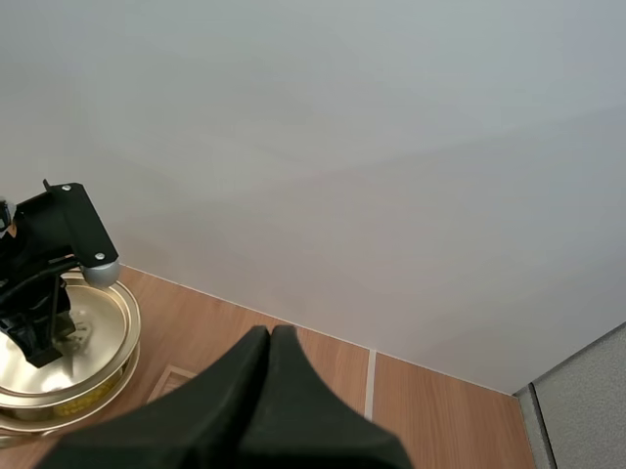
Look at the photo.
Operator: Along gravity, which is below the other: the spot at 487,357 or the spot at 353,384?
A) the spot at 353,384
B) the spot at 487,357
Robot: A)
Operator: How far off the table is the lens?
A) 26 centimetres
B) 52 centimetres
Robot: B)
